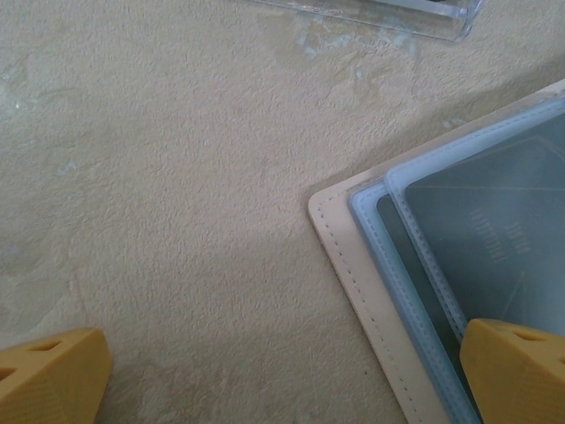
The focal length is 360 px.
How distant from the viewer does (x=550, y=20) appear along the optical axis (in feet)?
0.422

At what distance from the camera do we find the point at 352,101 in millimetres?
117

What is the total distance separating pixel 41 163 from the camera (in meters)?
0.105

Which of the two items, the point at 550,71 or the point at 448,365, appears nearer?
the point at 448,365

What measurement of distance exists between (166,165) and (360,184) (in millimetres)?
60

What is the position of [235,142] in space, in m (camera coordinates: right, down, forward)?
(-0.015, -0.021, 0.111)

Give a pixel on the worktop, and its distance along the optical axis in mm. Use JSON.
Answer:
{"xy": [172, 174], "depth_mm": 107}

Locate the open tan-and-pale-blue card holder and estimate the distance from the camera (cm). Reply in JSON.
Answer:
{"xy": [356, 266], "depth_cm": 10.7}

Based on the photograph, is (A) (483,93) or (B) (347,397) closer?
(B) (347,397)

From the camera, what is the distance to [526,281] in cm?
10.1

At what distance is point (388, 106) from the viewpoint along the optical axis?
117 mm

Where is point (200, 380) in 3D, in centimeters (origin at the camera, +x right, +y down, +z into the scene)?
(-2.3, 4.6, 9.8)

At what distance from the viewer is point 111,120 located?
0.356 feet

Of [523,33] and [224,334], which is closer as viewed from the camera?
[224,334]

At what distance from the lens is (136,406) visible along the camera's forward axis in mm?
96

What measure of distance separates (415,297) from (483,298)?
18 mm

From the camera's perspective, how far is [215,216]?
0.106 m

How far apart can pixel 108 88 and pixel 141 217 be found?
0.043 meters

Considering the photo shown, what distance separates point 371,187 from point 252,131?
41 mm
